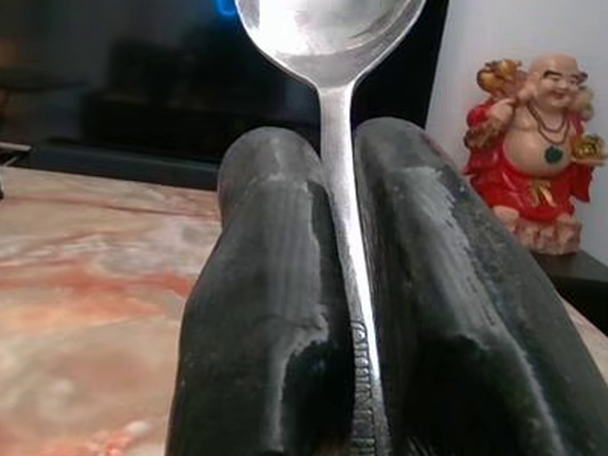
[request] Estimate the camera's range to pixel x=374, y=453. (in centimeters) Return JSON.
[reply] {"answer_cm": 7.7}
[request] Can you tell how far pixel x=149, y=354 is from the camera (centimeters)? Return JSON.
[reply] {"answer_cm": 43.6}
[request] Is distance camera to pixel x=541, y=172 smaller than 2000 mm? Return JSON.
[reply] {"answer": true}
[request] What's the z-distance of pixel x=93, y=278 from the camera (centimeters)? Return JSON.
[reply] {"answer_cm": 54.2}
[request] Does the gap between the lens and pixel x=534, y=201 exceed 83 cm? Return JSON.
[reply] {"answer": true}
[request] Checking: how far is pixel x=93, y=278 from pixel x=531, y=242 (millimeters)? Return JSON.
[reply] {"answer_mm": 1113}
